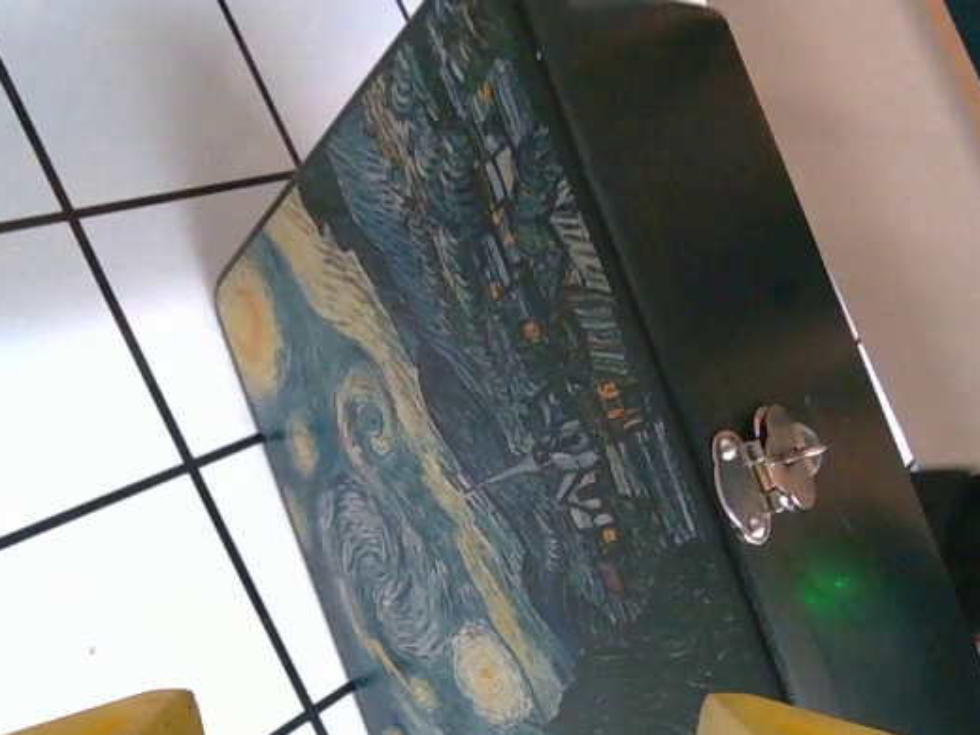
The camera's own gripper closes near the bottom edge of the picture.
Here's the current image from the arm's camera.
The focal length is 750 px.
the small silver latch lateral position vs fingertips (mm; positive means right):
+65
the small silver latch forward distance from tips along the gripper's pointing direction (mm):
66
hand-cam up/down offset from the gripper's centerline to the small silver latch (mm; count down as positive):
-2
